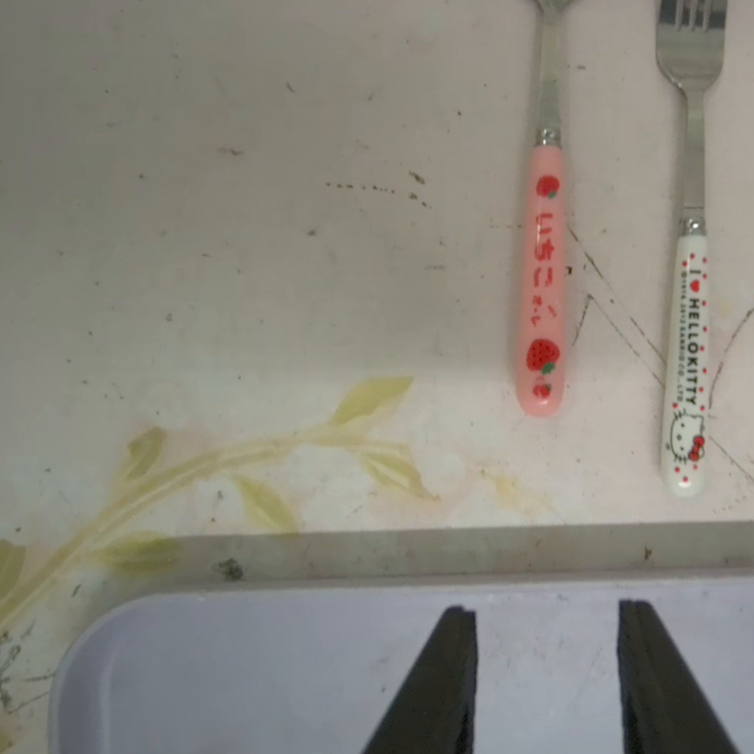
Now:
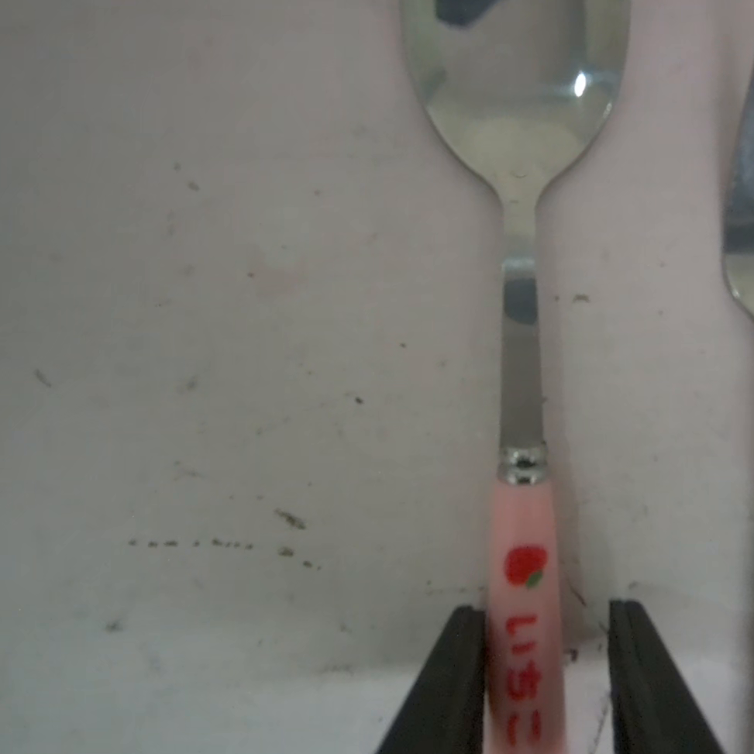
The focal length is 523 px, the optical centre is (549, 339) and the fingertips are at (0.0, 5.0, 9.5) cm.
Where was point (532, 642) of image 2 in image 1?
[550, 228]
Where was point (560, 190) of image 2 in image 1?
[572, 8]
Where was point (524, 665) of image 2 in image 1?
[545, 240]
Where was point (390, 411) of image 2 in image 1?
[476, 121]
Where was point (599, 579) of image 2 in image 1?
[585, 226]
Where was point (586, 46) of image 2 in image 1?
out of view
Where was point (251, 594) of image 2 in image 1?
[391, 219]
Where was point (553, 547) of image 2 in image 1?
[562, 184]
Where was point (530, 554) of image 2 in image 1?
[551, 180]
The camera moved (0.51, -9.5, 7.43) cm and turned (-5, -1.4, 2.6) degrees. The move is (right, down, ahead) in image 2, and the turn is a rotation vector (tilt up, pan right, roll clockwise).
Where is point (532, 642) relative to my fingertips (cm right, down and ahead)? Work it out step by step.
Match in image 1: (550, 228)
Lens distortion: small
Corrected for the turn = (550, 228) rotated by (5, 1.4, -2.6) degrees = (557, 179)
Parallax in y = 179 - 642 = -463 px
Pixels from centre = 179 - 339 = -160 px
Depth = (focal length * move down - pixels from centre * move ahead) / parallax = (523 * (-9.5) - (-160) * 7.43) / (-463) = (-4968.5 - (-1188.8)) / (-463) = -3779.7 / (-463) = 8.2 cm
Right of the camera ≈ -0.3 cm
Down from the camera ≈ 4.4 cm
Offset = (right, down, depth) - fingertips = (-0.3, 4.4, 8.2) - (0.0, 5.0, 9.5) = (-0.3, -0.6, -1.3) cm
Between the fingers? maybe
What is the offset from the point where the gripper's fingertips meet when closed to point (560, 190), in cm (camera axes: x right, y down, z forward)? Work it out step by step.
Match in image 1: (572, 8)
Lens distortion: small, but non-square pixels can throw off triangulation
Depth by eye ≈ 9.2 cm
Right of the camera = (x - centre x) * depth / focal length = (560 - 549) * 9.2 / 523 = 0.2 cm
Down from the camera = (y - centre y) * depth / focal length = (190 - 339) * 9.2 / 523 = -2.6 cm
Offset = (right, down, depth) - fingertips = (0.2, -2.6, 9.2) - (0.0, 5.0, 9.5) = (0.2, -7.6, -0.3) cm
Between the fingers? no
